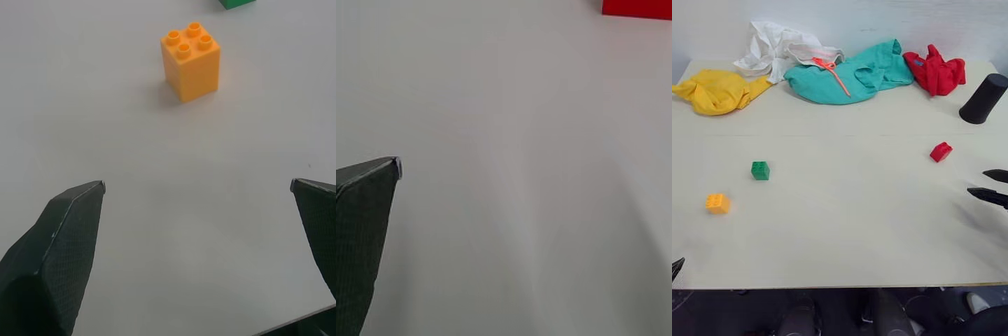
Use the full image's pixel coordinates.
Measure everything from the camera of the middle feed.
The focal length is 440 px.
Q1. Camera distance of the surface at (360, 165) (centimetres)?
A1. Approx. 9.4 cm

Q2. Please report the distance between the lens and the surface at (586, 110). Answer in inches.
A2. Approx. 6.1 in

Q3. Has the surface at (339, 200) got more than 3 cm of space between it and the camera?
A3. Yes

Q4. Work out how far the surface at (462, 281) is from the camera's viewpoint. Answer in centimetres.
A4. Approx. 13.0 cm

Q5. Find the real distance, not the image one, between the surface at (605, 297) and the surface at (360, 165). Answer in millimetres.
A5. Approx. 76 mm

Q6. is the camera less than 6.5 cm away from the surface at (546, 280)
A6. No

